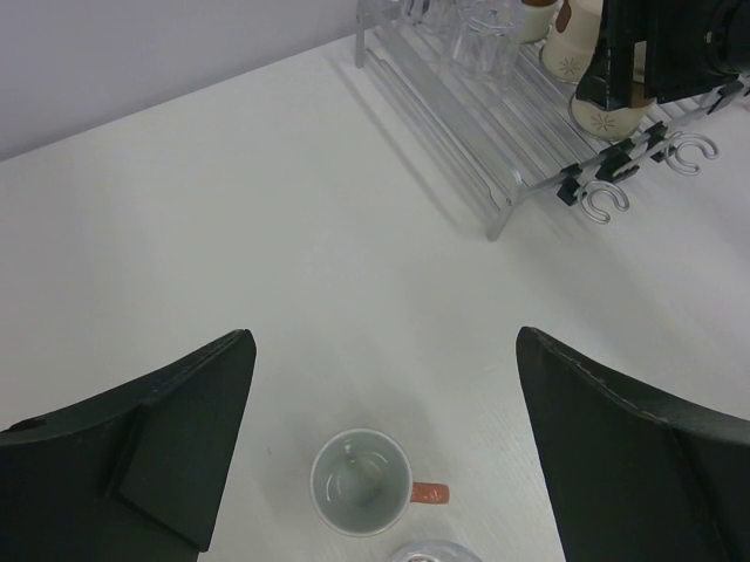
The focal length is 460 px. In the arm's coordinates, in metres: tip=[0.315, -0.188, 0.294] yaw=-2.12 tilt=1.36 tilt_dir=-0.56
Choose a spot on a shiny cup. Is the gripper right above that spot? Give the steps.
Shiny cup: pixel (363, 486)
Where the gripper would land: (376, 439)
Error right in the picture ≈ -0.009 m
Error up in the picture ≈ -0.025 m
Picture right, in the arm's axes = (cos(yaw), sin(yaw)) = (cos(-2.12), sin(-2.12)) = (-0.522, -0.853)
Picture up, in the arm's axes = (-sin(yaw), cos(yaw)) = (0.853, -0.522)
Move = error right × picture right + error up × picture up = -0.009 × (-0.522, -0.853) + (-0.025) × (0.853, -0.522) = (-0.017, 0.021) m
New position = tip + move = (0.315, -0.188) + (-0.017, 0.021) = (0.298, -0.167) m
Length of the move = √((-0.017)² + 0.021²) = 0.027 m
Lined up (within 0.02 m)? 0.027 ≥ 0.02, so no
